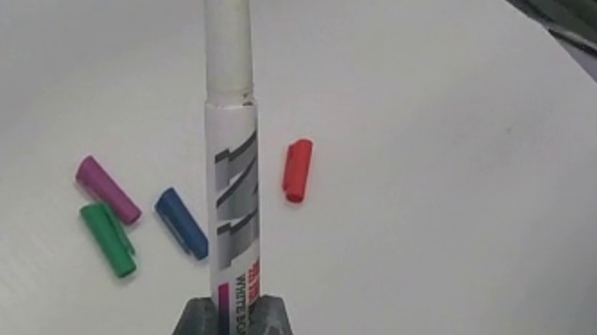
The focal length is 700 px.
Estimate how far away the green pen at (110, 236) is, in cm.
36.3
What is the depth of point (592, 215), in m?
0.52
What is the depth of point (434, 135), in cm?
49.2
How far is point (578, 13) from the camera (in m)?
0.12
